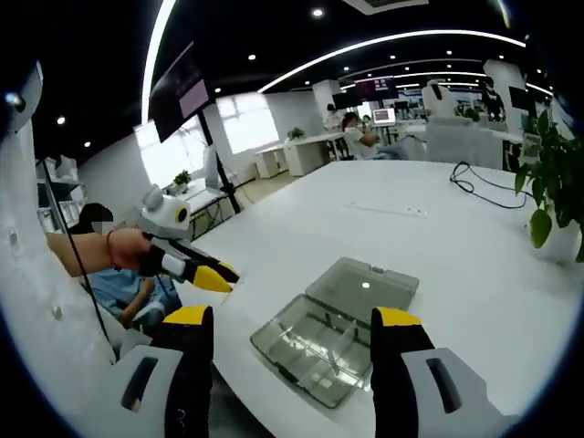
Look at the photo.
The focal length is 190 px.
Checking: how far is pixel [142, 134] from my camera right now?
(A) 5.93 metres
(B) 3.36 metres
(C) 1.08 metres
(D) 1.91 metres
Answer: B
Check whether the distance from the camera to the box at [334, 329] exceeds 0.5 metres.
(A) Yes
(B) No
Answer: B
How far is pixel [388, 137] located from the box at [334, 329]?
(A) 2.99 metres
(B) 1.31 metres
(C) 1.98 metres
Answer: A
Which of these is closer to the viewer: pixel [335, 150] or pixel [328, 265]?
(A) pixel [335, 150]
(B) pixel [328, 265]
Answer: B
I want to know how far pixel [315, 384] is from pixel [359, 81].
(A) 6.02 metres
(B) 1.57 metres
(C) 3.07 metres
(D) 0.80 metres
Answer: C
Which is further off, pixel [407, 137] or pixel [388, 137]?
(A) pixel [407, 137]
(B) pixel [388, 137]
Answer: B
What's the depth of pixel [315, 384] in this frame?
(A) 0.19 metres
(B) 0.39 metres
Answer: A
